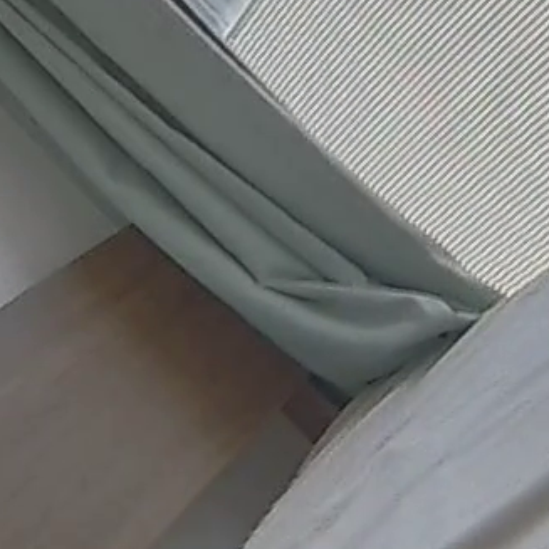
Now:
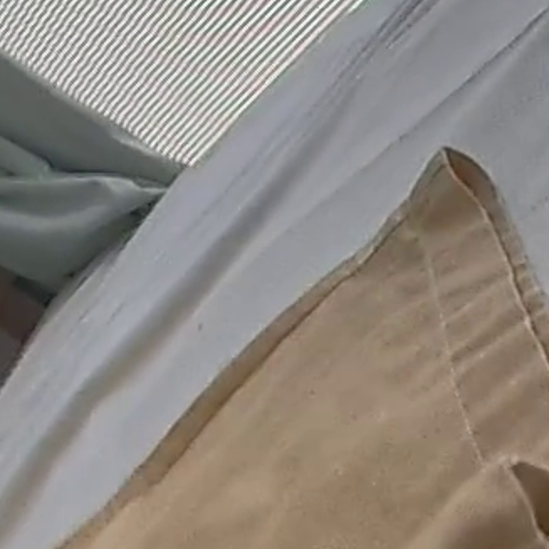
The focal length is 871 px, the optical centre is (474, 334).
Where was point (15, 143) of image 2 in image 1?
[332, 247]
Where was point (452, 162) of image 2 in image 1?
out of view
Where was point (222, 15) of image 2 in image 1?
out of view
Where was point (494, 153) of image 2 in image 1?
out of view
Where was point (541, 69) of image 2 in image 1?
out of view
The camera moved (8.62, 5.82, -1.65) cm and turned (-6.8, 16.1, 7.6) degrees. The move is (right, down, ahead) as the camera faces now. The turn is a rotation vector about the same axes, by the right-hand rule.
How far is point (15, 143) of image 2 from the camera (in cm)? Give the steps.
Match in image 1: (332, 247)
Lens distortion: too large to triangulate
Depth by eye ≈ 114.9 cm
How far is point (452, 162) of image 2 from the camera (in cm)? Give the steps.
Match in image 1: out of view, so can't triangulate
Depth by eye ≈ 28.1 cm
